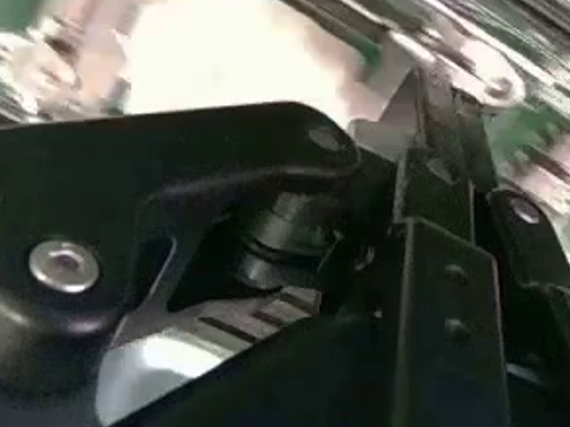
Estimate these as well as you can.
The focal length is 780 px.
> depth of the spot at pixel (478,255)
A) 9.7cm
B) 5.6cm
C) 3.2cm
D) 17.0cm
A)
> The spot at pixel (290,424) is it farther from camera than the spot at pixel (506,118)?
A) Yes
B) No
B)
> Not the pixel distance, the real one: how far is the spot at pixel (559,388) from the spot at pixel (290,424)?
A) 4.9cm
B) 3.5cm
B)
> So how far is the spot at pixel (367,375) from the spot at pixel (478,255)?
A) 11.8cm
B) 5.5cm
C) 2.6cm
C)
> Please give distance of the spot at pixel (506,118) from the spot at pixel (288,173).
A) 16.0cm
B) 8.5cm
B)
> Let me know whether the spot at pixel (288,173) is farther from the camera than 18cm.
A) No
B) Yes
A)
